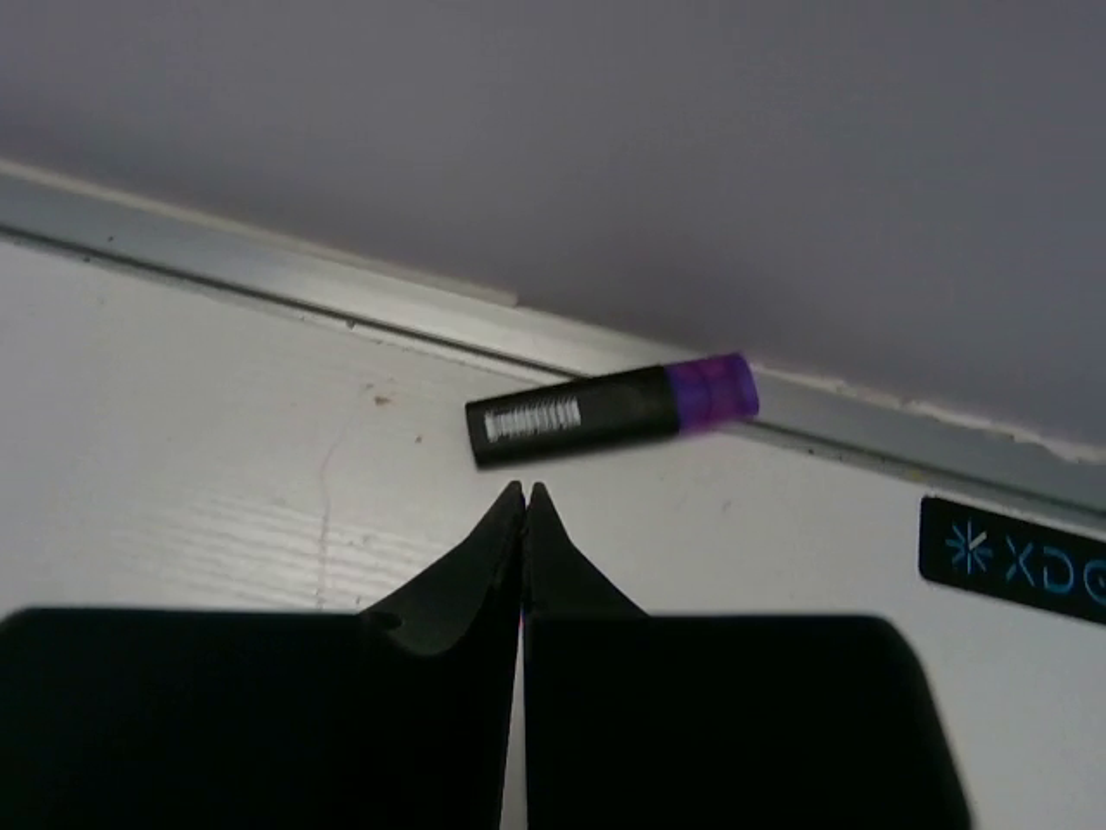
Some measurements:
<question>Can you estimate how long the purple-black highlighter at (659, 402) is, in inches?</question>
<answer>Roughly 4.2 in at its longest.</answer>
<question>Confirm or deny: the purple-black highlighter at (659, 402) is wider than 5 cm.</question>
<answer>no</answer>
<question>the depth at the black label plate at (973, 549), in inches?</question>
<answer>10.2 in or so.</answer>
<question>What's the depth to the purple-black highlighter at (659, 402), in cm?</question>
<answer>It's roughly 24.1 cm from the lens.</answer>
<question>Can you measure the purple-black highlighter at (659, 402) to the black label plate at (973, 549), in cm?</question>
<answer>Estimated: 13.8 cm.</answer>
